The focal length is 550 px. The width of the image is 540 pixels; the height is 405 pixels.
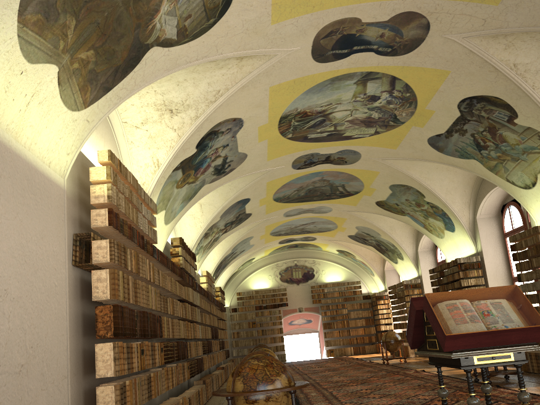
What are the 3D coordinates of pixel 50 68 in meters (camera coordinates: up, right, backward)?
(1.65, -2.72, -6.79)

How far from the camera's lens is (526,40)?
11.4 metres

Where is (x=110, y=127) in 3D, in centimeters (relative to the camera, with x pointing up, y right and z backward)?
(160, -340, -1169)

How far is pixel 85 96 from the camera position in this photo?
7.89 m

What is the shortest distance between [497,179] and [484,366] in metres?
11.2

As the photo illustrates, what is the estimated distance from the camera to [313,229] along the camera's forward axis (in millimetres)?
31628

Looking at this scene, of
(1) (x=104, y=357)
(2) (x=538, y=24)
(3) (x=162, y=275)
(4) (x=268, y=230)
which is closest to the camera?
(1) (x=104, y=357)

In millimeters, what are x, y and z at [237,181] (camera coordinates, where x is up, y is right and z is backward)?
(736, -1136, -19014)

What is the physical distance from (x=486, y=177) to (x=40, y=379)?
1445 centimetres

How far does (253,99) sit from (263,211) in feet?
39.1

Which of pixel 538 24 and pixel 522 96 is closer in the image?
pixel 538 24

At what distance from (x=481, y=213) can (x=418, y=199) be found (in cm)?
239

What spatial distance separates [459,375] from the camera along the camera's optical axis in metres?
16.2

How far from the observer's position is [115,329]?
8.07 m

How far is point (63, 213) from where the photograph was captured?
7.93 meters

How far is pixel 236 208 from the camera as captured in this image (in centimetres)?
2141

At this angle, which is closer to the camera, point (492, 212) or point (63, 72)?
point (63, 72)

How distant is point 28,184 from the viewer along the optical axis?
6742 mm

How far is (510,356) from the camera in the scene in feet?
22.1

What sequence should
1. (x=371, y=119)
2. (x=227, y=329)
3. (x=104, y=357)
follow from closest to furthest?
(x=104, y=357) → (x=371, y=119) → (x=227, y=329)

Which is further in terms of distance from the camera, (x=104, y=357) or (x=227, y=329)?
(x=227, y=329)

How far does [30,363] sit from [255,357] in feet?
8.90

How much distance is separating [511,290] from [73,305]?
624 cm
